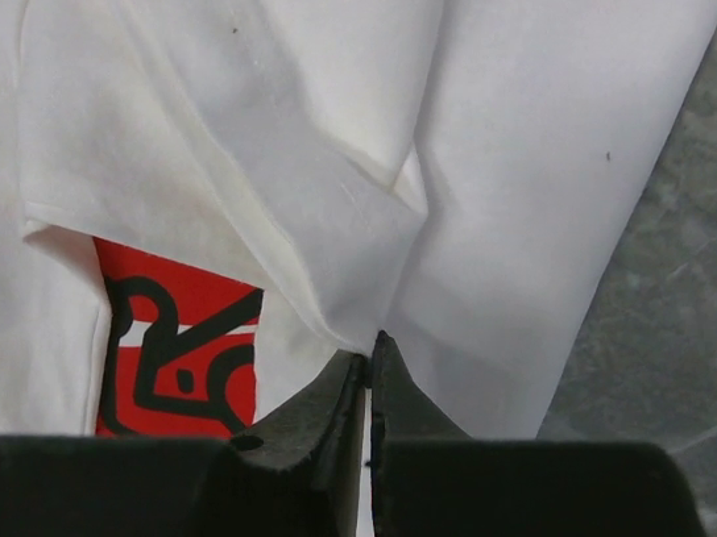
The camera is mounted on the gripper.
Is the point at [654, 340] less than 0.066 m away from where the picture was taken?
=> No.
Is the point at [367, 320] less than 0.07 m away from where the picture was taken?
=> No.
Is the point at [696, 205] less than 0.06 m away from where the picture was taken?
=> No.
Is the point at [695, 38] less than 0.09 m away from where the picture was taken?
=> No.
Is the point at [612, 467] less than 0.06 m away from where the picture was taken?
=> Yes.
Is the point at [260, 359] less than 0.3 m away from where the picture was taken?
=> Yes.
